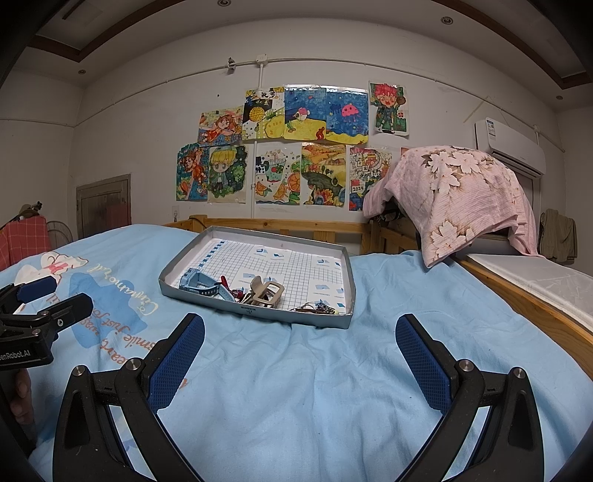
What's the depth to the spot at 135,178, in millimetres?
about 1313 millimetres
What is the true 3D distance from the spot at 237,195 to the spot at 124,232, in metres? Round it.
about 0.86 metres
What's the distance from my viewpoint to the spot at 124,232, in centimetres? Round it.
about 50 centimetres
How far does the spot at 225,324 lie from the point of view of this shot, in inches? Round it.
about 13 inches
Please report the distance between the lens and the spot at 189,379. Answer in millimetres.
about 198 millimetres
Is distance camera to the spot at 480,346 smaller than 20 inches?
yes
